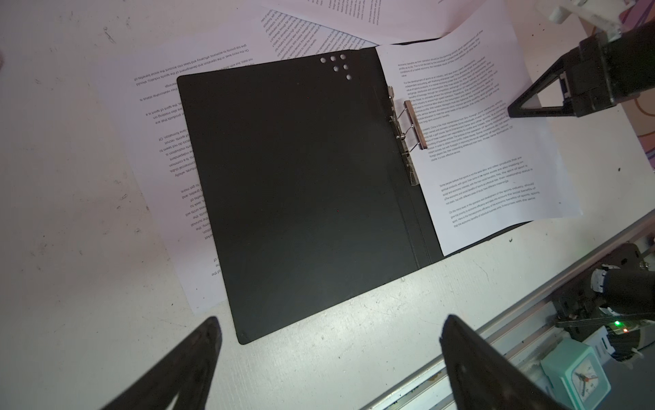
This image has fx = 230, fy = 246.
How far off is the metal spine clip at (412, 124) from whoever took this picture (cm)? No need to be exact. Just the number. 32
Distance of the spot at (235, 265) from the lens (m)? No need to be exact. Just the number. 0.26
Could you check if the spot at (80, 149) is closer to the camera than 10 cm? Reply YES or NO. NO
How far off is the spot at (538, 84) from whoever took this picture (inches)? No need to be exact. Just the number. 12
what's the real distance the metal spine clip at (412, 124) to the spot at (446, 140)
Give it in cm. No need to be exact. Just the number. 7
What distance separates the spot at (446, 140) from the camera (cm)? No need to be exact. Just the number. 35
